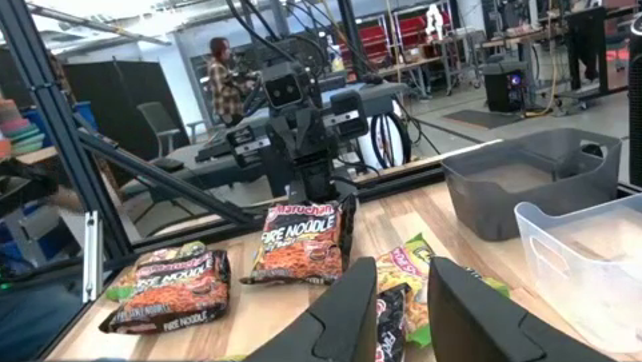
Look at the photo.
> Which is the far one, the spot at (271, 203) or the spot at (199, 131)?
spot at (199, 131)
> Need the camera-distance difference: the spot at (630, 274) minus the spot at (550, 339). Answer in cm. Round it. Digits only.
21
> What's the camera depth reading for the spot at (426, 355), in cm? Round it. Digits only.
33
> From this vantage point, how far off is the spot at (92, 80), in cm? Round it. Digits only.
434
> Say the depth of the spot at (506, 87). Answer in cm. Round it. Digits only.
456
